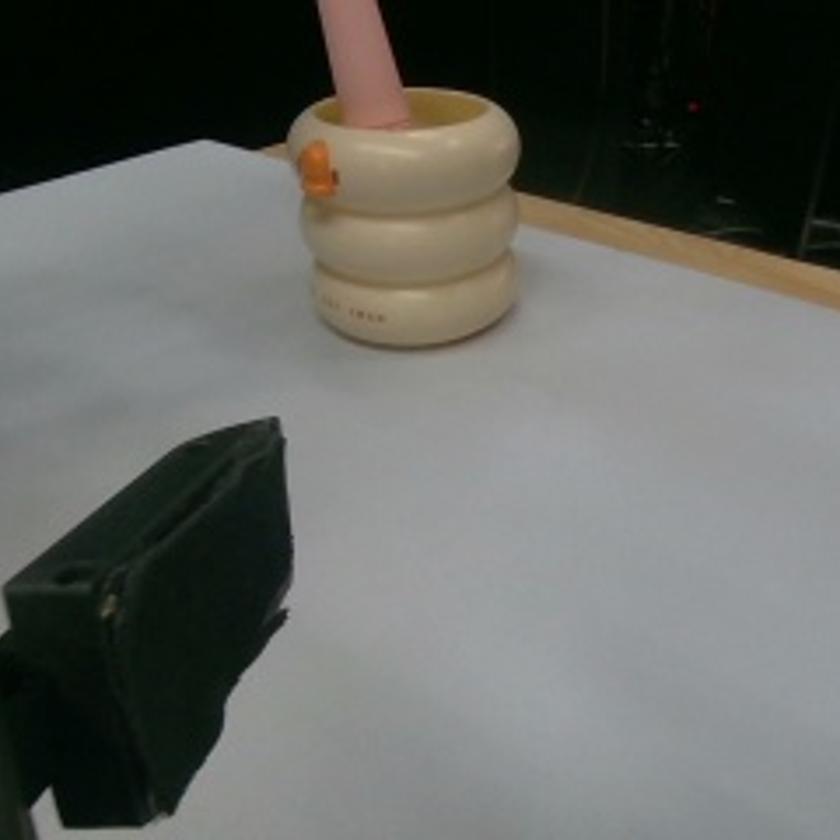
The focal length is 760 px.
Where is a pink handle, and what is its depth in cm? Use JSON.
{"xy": [362, 61], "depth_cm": 31.9}
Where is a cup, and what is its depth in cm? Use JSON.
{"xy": [407, 218], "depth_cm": 32.1}
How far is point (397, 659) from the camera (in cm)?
21.7
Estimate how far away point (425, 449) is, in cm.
29.7
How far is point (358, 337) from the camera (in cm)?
35.4
